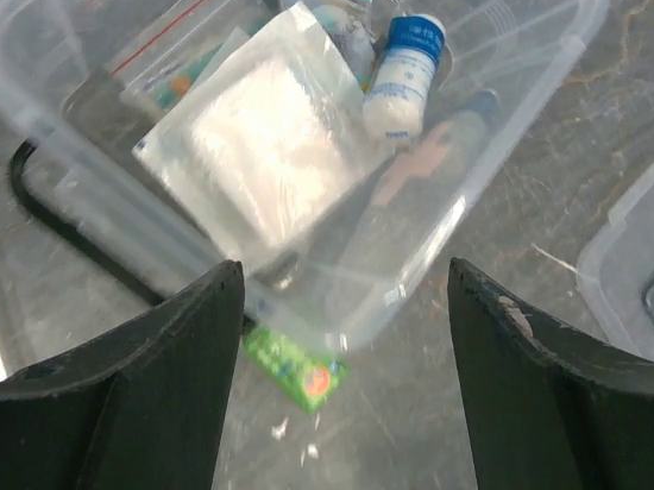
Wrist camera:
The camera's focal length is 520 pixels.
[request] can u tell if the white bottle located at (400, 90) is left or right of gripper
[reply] right
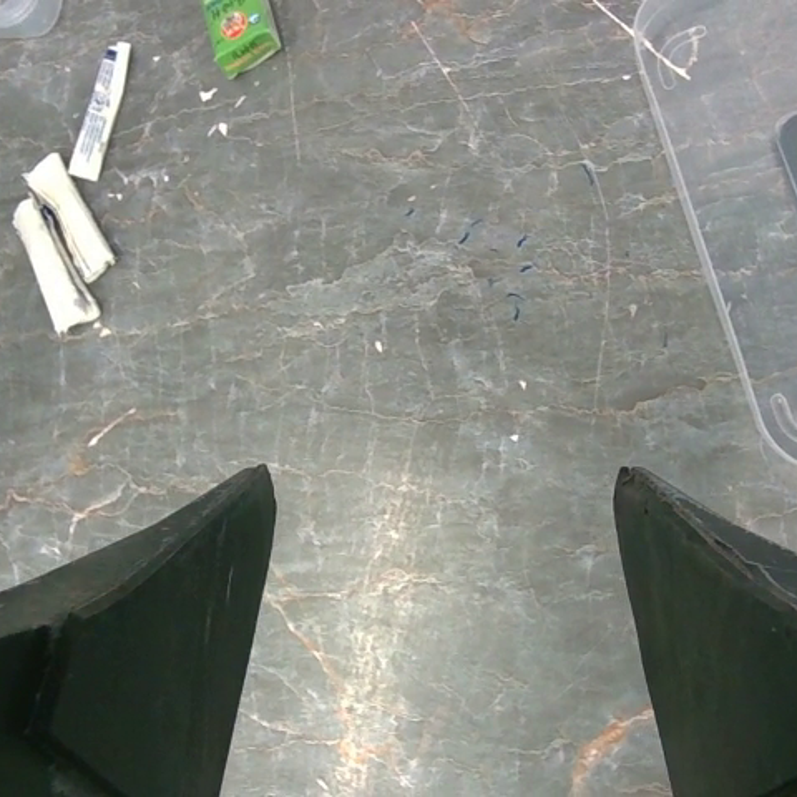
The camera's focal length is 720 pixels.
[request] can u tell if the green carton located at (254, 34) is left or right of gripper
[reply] left
